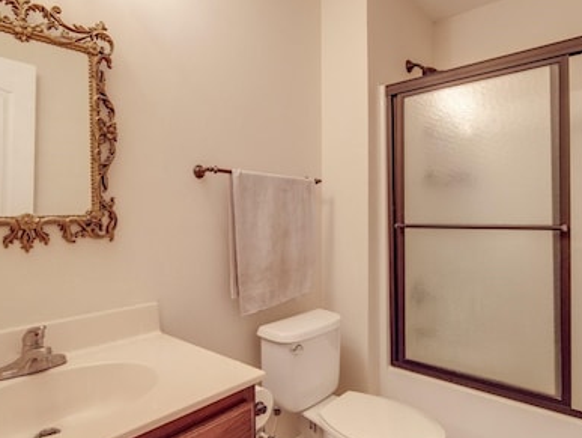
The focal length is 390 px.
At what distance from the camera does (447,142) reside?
1.80 m

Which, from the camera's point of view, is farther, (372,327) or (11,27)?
(372,327)

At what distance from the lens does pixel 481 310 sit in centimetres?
174

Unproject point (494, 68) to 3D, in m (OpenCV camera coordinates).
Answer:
(0.84, -0.62, 1.59)

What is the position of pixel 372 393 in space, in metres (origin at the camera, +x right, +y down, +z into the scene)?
(0.41, 0.87, 1.94)

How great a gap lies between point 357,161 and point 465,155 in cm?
49

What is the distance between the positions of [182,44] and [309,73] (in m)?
0.74

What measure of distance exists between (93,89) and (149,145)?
0.24 m

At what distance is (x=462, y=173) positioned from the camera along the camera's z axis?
1766 millimetres

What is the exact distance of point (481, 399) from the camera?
169cm

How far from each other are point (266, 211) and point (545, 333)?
1.23 metres

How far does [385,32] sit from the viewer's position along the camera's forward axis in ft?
6.60

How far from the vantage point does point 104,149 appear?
1201 mm

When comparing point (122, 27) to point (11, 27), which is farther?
point (122, 27)

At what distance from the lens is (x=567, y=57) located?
4.66 feet

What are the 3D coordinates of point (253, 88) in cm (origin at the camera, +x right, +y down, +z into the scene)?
(-16, -57, 168)

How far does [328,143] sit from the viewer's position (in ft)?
6.65

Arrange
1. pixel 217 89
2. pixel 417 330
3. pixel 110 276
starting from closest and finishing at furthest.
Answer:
pixel 110 276, pixel 217 89, pixel 417 330

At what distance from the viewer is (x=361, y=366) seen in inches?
75.4

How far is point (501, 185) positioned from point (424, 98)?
54 centimetres

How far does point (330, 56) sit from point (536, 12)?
47.7 inches

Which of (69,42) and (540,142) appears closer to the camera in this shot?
(69,42)

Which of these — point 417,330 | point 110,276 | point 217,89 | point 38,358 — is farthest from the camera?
point 417,330
